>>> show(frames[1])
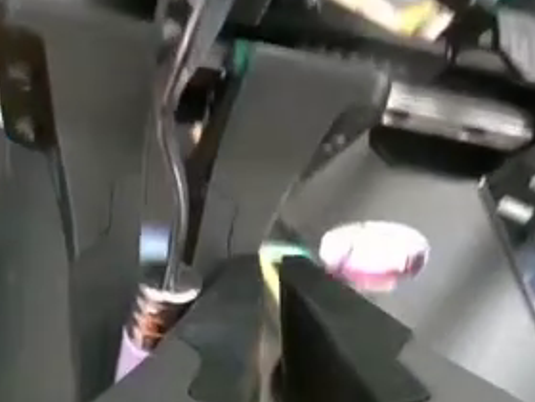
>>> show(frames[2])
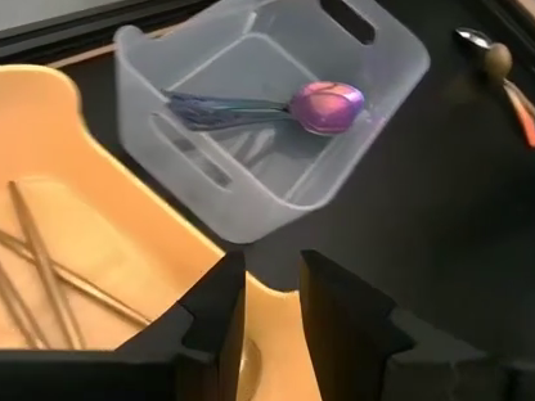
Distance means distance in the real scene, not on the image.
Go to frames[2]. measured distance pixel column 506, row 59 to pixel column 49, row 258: 487 mm
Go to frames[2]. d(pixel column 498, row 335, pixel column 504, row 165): 181 mm
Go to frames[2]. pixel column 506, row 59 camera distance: 467 mm
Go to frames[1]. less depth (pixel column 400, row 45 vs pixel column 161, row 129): pixel column 161, row 129
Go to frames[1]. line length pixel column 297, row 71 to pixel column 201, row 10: 20 mm
